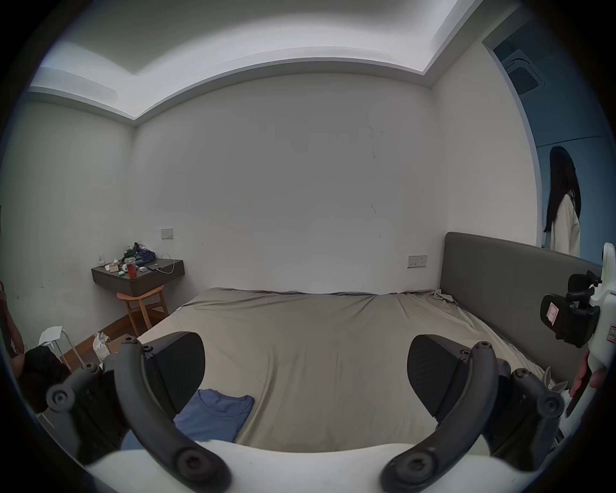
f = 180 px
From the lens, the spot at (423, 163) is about 1.16 metres away.
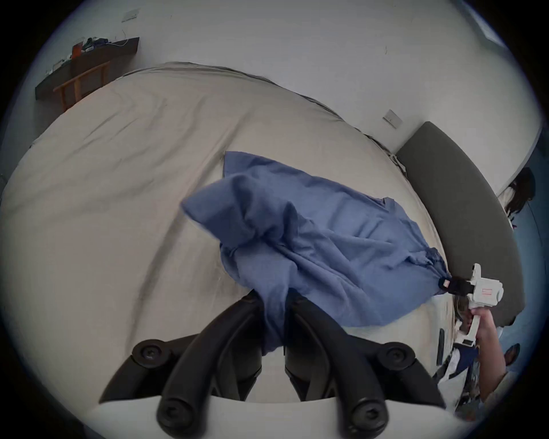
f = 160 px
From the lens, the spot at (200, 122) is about 0.31 metres away.
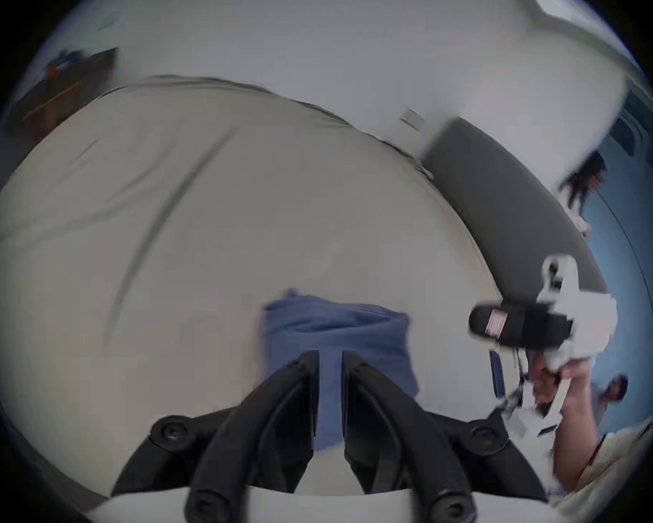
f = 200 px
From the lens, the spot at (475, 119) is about 0.92 metres away.
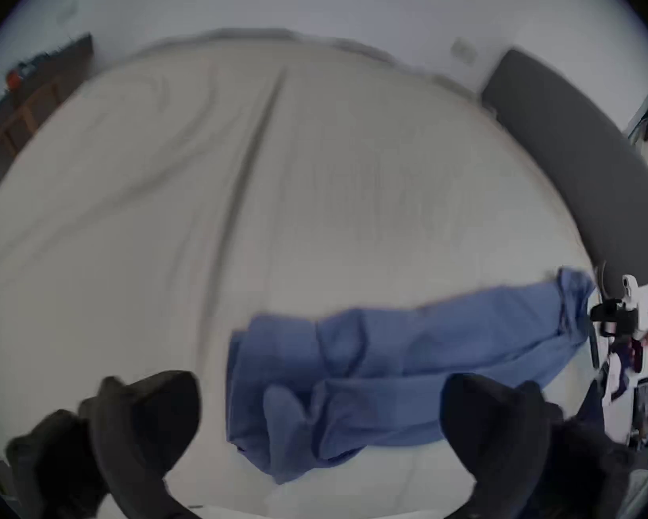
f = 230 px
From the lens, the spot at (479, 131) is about 0.59 metres away.
